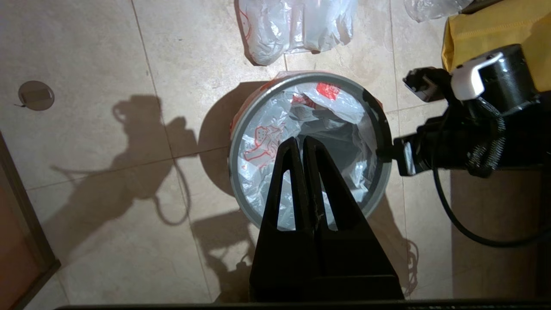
### How far away from the viewer does the spot at (398, 18) sit?
70.8 cm.

### I'm checking: the spot at (296, 64) further than 200 cm from the camera?
No.

### Determine whether the spot at (96, 25) or the spot at (422, 222) is closer to the camera.
The spot at (96, 25).

### What's nearer the camera in this picture, the spot at (368, 44) or the spot at (281, 129)?
The spot at (281, 129).

### Depth estimate for the spot at (513, 260), please.
101.9 cm.

